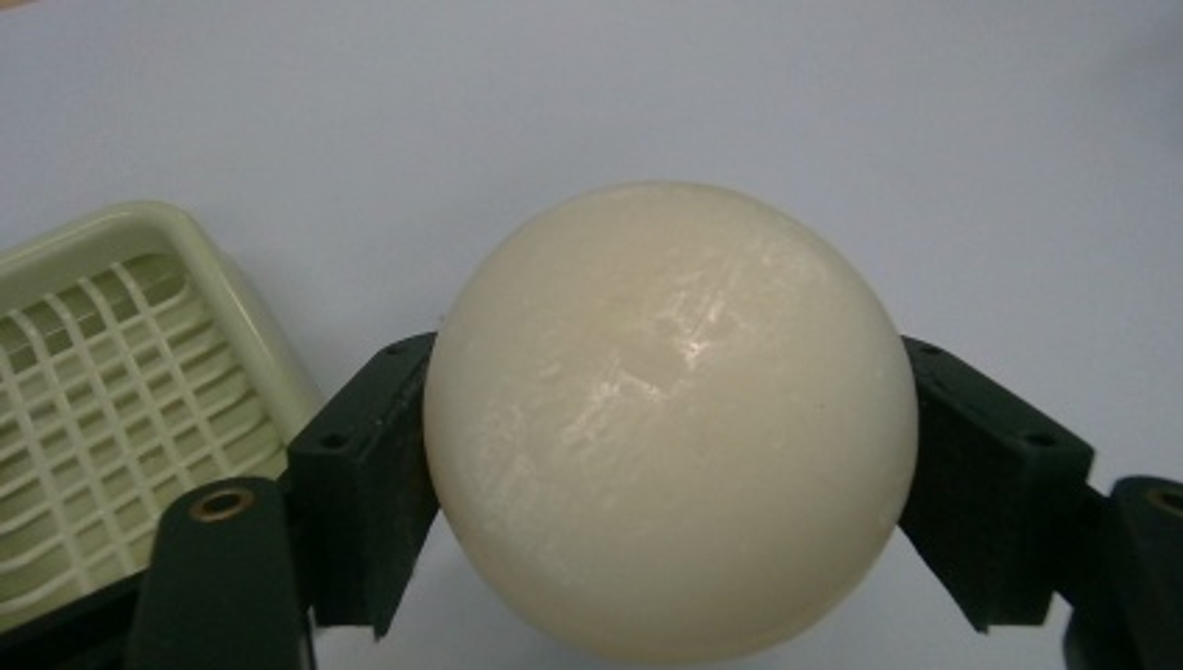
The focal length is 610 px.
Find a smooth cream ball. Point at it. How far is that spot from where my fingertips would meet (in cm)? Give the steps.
Where the fingertips would meet: at (643, 375), depth: about 11.4 cm
Smooth cream ball: at (671, 397), depth: about 6.7 cm
Ahead = object depth - fingertip depth = 6.7 - 11.4 = -4.7 cm
Right of the fingertips: about -0.1 cm
Down from the fingertips: about -0.1 cm
Distance = sqrt(ahead^2 + right^2 + down^2) = sqrt((-4.7)^2 + (-0.1)^2 + (-0.1)^2) = 4.7 cm
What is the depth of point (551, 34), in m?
0.263
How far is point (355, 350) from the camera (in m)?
0.185
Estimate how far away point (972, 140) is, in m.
0.242
